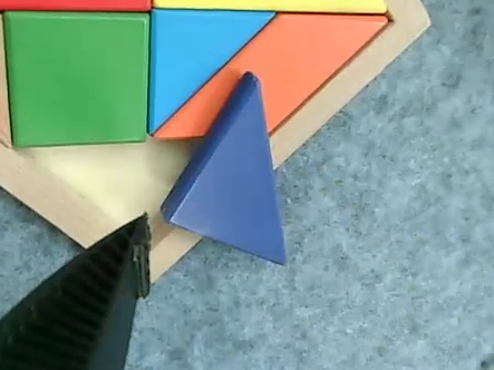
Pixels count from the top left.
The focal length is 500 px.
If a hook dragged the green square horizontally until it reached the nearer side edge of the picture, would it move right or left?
Left.
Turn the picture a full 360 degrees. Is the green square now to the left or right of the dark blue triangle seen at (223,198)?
Left.
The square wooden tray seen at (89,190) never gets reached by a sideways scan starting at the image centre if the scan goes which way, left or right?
Right.
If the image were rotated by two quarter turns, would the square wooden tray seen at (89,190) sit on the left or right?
Right.
